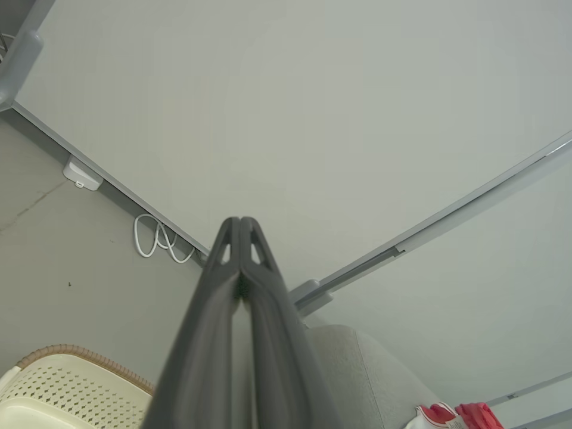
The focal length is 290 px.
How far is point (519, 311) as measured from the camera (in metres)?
1.087

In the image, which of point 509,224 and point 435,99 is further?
point 509,224

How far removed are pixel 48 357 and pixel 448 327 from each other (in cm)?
120.1

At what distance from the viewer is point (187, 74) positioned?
59.1 centimetres

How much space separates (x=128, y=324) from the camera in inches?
23.58

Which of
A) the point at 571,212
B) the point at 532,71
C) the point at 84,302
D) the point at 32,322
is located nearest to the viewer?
the point at 32,322

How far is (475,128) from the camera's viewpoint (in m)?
0.718

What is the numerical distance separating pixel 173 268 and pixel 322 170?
49.4 cm

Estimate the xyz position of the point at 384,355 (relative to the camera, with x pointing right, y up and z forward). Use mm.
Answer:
(222, -320, 697)

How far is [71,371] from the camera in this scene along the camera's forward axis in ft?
1.190

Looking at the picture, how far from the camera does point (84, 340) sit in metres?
0.505

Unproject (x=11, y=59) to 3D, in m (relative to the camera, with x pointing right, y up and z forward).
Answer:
(-0.579, 0.329, 0.519)

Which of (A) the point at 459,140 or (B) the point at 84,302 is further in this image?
(A) the point at 459,140

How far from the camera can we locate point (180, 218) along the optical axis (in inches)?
31.12

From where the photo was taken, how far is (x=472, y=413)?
0.549 meters

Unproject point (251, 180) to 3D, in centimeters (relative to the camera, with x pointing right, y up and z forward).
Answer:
(-8.7, 8.8, 74.3)

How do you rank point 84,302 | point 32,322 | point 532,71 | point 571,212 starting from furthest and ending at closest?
point 571,212, point 532,71, point 84,302, point 32,322

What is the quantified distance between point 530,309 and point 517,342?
0.644ft

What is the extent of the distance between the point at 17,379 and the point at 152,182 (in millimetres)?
499

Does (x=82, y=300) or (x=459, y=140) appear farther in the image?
(x=459, y=140)

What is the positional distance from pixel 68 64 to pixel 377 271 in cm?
98.7

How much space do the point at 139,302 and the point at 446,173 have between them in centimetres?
81.9

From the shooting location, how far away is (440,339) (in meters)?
1.158
